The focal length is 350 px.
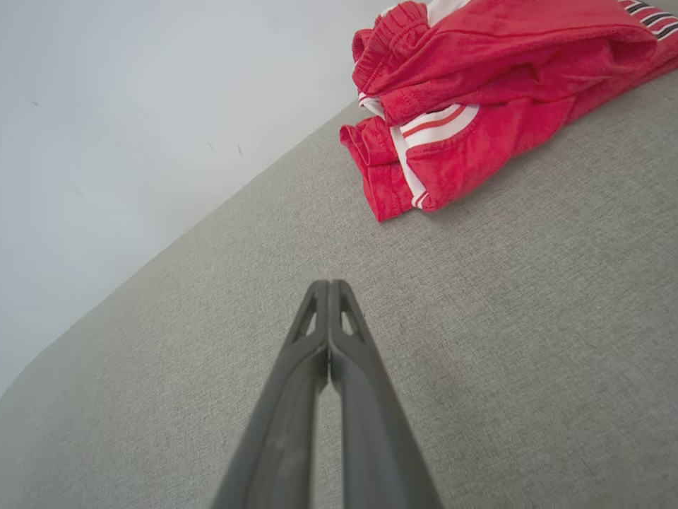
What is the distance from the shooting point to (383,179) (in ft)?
0.806

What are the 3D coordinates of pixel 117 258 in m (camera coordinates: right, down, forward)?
(-0.433, 0.007, 0.668)

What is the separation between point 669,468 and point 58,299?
35.75 inches

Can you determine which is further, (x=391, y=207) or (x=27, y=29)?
(x=27, y=29)

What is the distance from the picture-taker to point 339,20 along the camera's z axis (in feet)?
1.635

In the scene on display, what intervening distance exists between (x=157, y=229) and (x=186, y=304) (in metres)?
0.395

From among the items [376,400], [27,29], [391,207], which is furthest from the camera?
[27,29]

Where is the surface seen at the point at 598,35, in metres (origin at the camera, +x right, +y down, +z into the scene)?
(0.132, -0.111, 0.170)

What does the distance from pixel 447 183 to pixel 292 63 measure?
0.437 meters

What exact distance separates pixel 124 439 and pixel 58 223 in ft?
1.692

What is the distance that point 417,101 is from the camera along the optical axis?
0.689 feet

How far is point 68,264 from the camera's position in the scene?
655 mm

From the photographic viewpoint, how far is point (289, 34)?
1.631 ft

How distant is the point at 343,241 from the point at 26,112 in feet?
1.827

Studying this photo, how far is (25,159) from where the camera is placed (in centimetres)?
52.6

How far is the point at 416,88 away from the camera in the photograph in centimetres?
20.7

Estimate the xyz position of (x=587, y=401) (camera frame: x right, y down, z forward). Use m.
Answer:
(0.100, 0.059, 0.137)

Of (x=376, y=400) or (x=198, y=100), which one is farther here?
(x=198, y=100)

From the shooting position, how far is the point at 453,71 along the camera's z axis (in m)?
0.196

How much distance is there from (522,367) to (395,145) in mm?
165

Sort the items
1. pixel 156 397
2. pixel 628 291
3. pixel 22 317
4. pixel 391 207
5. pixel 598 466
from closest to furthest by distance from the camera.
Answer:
1. pixel 598 466
2. pixel 628 291
3. pixel 391 207
4. pixel 156 397
5. pixel 22 317

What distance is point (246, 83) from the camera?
0.526 metres

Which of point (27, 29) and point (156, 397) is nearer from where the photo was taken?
point (156, 397)
